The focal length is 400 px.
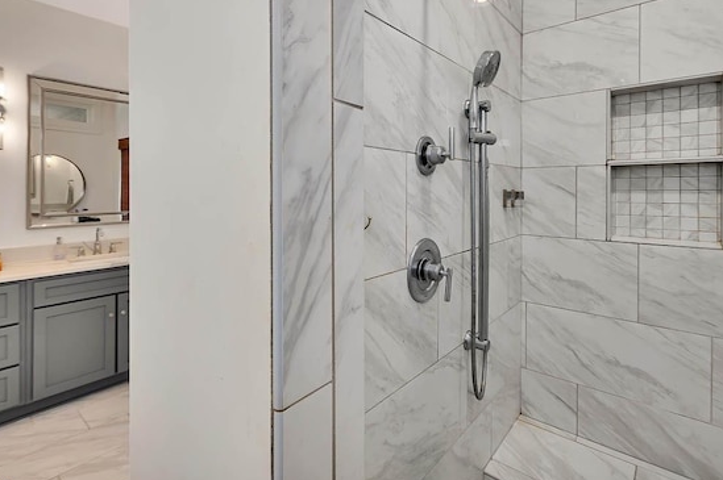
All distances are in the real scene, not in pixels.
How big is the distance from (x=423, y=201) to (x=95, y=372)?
2.63 meters

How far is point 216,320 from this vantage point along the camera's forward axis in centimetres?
66

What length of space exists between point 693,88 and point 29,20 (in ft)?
12.3

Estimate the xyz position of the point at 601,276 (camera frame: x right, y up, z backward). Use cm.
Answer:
(101, -15, -171)

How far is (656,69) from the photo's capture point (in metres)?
1.55

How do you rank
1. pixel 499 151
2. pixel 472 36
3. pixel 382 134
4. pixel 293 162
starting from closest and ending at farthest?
pixel 293 162, pixel 382 134, pixel 472 36, pixel 499 151

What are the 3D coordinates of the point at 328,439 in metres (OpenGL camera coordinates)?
(-0.06, -0.34, -0.68)

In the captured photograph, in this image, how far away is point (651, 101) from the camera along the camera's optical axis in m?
1.63

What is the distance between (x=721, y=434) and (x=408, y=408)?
127 cm

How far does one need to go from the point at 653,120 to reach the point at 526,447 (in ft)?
4.73

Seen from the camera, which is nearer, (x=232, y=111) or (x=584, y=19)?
(x=232, y=111)

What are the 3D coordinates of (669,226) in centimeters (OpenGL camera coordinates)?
(122, 5, -162)

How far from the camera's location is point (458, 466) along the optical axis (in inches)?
53.8

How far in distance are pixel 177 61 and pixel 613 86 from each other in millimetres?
1676

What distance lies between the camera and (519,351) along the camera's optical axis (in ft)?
6.24

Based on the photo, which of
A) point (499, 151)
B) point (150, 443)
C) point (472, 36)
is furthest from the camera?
point (499, 151)

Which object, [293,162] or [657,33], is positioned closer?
[293,162]

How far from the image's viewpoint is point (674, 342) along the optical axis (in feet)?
5.16

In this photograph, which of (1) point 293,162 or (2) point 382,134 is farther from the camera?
(2) point 382,134

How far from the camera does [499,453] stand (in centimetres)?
167

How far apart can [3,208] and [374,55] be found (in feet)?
9.37

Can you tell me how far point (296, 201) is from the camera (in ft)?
1.98

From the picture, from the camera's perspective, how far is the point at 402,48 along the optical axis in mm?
1015
